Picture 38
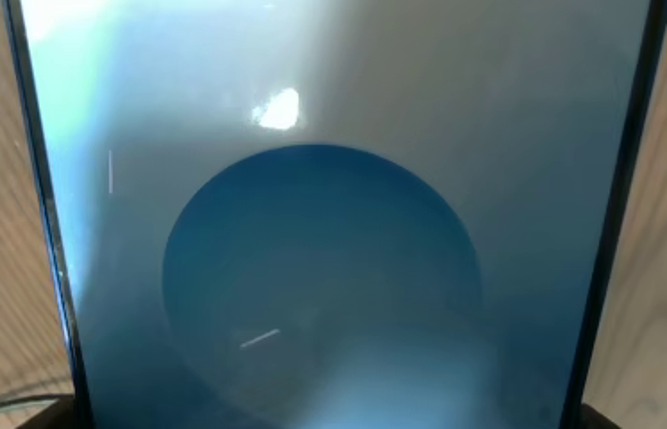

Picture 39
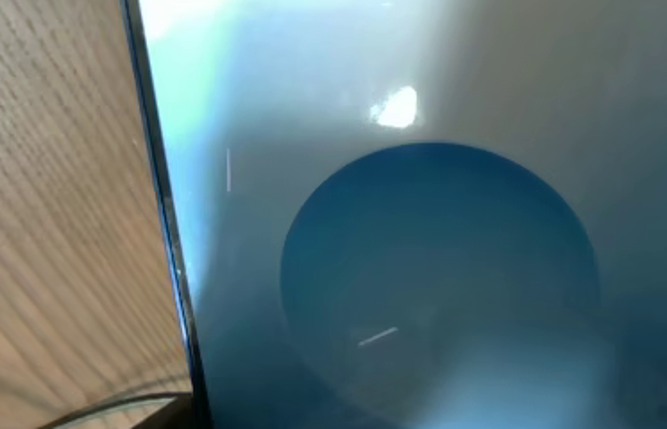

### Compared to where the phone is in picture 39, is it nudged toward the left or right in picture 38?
left

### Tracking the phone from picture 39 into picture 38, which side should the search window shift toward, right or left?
left

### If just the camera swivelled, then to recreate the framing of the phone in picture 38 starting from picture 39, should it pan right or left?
right

